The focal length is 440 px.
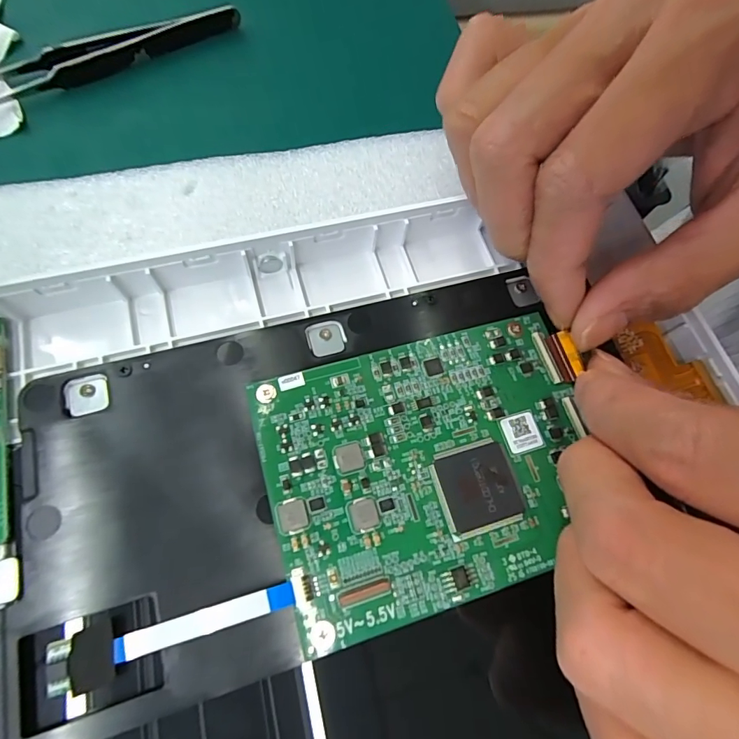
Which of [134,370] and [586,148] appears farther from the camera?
[134,370]

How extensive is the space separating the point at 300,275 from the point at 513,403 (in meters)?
0.081

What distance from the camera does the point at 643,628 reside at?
80 mm

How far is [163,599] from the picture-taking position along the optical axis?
109 millimetres

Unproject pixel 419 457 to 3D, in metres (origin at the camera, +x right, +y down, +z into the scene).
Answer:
(0.014, 0.024, 0.123)

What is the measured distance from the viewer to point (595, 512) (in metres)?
0.087

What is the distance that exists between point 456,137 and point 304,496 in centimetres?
11.0

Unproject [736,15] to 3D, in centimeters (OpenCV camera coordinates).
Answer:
(7.2, -7.0, 8.6)

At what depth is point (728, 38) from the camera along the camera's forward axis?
0.284ft

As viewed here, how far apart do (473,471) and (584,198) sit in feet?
0.245

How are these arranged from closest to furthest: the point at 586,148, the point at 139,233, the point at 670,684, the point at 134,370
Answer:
the point at 670,684 < the point at 586,148 < the point at 134,370 < the point at 139,233

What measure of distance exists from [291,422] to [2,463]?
76 millimetres

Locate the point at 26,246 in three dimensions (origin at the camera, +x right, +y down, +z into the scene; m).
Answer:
(-0.115, -0.041, 0.146)

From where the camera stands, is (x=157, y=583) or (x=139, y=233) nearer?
(x=157, y=583)

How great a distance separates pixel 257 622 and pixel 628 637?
7.8 cm

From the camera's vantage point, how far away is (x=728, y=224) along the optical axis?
0.113m

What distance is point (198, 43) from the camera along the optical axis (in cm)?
20.1

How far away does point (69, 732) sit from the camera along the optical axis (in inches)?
3.87

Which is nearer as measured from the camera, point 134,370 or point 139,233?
point 134,370

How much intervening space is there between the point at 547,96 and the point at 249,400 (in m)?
0.110

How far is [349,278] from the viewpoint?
0.495 ft

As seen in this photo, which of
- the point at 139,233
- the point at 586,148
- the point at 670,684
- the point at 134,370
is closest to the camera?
the point at 670,684

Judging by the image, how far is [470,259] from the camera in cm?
15.9
